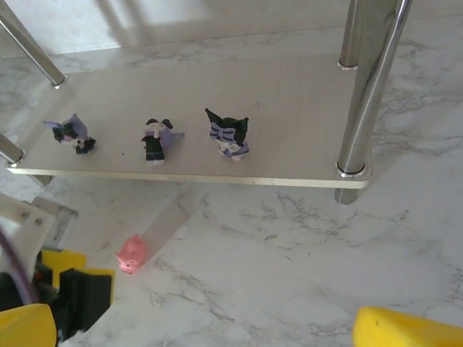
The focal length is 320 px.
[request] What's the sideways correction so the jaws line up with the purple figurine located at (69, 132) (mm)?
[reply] left by 169 mm
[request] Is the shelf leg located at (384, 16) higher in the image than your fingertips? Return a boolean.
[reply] true
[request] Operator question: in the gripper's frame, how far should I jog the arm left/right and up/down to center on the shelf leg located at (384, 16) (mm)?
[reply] right by 108 mm, up by 91 mm
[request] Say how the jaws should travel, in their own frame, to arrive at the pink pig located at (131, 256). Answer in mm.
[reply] left by 90 mm, down by 160 mm, forward by 262 mm
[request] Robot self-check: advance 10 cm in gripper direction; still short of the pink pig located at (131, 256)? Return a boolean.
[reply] true
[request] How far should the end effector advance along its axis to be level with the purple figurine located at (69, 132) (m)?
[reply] 0.33 m
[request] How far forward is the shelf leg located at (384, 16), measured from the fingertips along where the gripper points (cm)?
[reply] 15 cm
